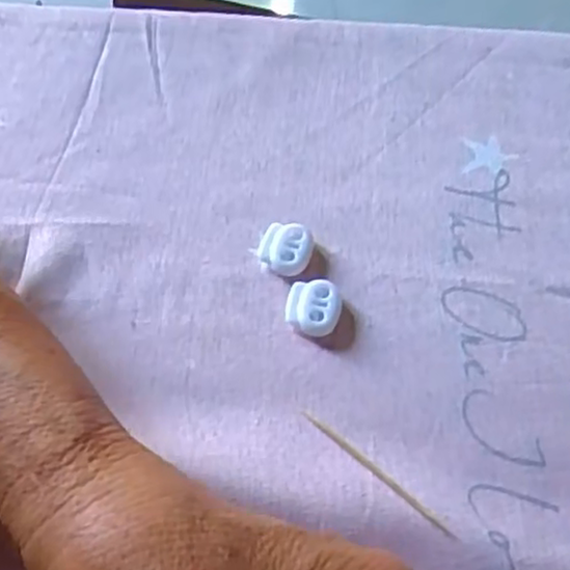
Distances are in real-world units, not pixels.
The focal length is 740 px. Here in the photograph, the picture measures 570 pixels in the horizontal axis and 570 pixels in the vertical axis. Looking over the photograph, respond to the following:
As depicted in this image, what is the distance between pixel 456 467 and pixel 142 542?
129 mm

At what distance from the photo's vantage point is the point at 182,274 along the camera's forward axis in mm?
274

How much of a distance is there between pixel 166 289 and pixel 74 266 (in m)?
0.036

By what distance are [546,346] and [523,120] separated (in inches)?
4.33

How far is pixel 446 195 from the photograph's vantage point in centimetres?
30.6

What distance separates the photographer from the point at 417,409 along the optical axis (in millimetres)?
254

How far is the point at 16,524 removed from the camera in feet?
0.533

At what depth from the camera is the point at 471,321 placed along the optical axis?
27.5 cm

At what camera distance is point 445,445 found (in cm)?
24.8

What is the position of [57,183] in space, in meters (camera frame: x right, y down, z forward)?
(-0.090, -0.040, 0.291)

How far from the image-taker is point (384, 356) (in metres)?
0.266

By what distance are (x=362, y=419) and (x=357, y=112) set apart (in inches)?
5.60

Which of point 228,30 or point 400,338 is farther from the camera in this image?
point 228,30

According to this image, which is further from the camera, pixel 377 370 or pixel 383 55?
pixel 383 55

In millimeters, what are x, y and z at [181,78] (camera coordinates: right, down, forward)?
(-46, -90, 327)

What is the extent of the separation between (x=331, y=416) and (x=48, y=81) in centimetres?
18.7

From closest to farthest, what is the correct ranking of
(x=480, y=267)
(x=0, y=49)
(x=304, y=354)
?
(x=304, y=354)
(x=480, y=267)
(x=0, y=49)

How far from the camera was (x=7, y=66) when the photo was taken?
0.319 m

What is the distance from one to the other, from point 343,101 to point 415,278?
0.093 m

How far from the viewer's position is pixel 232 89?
0.328m

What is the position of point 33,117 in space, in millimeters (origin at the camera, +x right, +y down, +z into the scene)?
(-104, -69, 306)

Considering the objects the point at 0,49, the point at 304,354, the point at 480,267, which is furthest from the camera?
the point at 0,49

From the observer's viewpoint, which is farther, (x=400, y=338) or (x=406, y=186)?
(x=406, y=186)
